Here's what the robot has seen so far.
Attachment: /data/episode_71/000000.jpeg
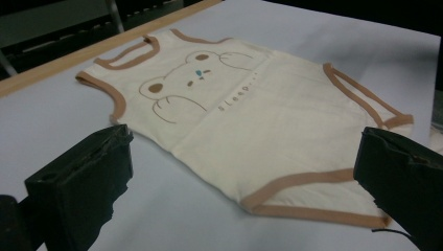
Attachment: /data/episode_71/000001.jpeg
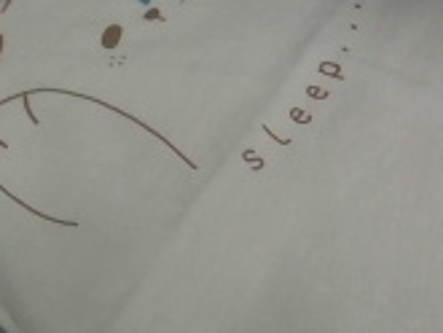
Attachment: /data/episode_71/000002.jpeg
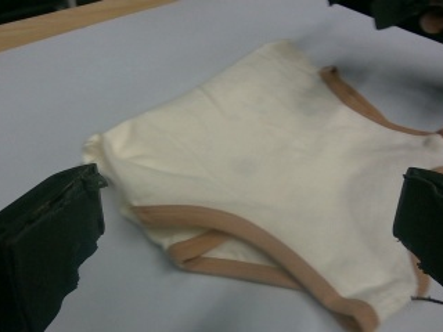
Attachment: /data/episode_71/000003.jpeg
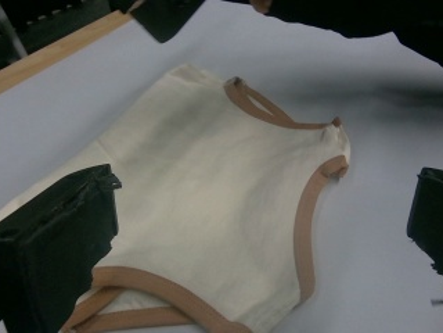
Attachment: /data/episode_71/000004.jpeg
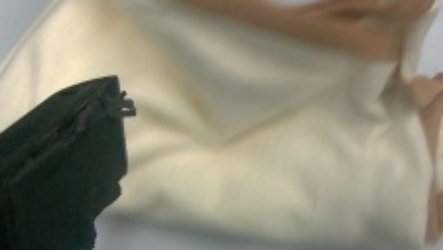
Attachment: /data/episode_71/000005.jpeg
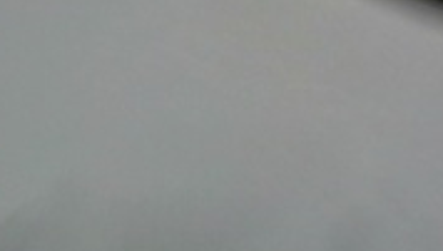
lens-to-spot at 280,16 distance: 23 cm.
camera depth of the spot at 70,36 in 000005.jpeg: 21 cm.
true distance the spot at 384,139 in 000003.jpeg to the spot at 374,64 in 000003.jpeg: 15 cm.
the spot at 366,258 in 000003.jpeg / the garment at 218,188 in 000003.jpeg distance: 12 cm.
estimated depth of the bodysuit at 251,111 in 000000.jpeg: 30 cm.
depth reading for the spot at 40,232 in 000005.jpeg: 15 cm.
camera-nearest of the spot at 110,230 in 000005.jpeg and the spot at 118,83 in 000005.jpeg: The spot at 110,230 in 000005.jpeg.
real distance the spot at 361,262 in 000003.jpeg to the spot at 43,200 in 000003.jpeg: 20 cm.
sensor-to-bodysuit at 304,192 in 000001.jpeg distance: 19 cm.
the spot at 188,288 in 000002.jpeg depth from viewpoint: 17 cm.
